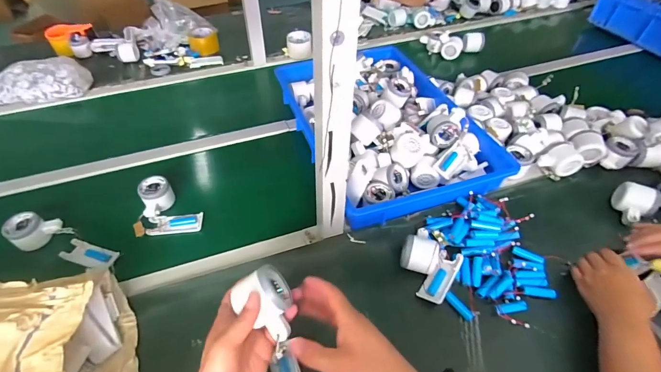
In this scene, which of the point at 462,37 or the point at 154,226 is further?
the point at 462,37

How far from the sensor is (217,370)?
0.34 m

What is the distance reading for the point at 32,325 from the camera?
16.09 inches

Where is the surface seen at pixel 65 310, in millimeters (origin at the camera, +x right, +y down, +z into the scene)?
(-349, 164, 430)

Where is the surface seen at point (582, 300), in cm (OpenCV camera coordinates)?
(39.8, 18.3, 55.6)

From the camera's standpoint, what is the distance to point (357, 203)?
26.00 inches

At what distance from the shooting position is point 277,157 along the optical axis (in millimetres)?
1033

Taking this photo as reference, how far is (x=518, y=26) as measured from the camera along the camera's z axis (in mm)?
1528

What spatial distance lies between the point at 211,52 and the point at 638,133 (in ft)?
4.02

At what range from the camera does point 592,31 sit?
136.3 centimetres

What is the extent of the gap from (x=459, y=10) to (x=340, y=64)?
133.2 cm

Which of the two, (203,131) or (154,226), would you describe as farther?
(203,131)

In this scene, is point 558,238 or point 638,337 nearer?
point 638,337

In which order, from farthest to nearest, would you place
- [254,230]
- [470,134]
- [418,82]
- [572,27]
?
[572,27]
[254,230]
[418,82]
[470,134]

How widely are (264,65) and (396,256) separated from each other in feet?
2.56

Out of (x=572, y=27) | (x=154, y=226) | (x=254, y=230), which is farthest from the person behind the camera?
(x=572, y=27)

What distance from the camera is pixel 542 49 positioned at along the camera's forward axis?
5.405 feet

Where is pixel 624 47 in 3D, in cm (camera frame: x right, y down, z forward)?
(103.8, -48.9, 125.5)

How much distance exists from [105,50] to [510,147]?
1304 millimetres

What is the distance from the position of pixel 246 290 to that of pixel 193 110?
0.99m

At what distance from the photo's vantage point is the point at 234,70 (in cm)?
114.2

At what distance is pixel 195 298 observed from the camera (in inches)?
21.14

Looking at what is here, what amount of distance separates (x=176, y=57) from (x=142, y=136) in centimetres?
30.2
